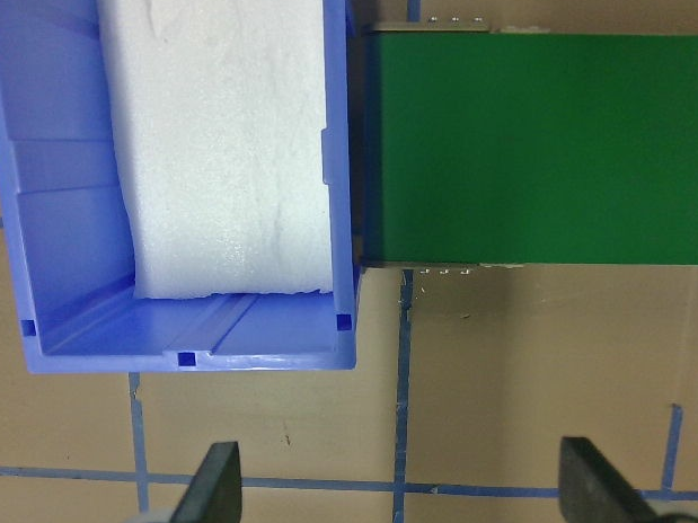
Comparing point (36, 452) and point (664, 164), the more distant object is point (36, 452).
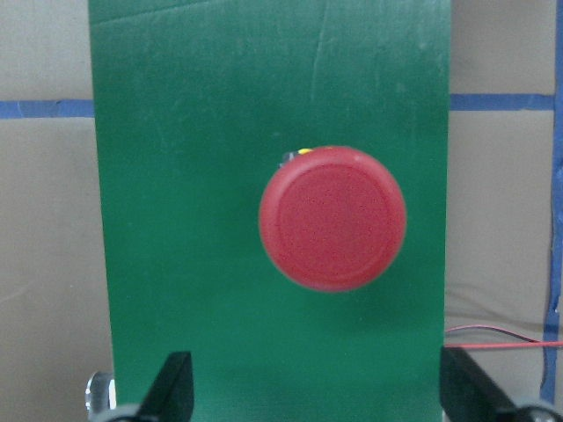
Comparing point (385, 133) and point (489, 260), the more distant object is point (489, 260).
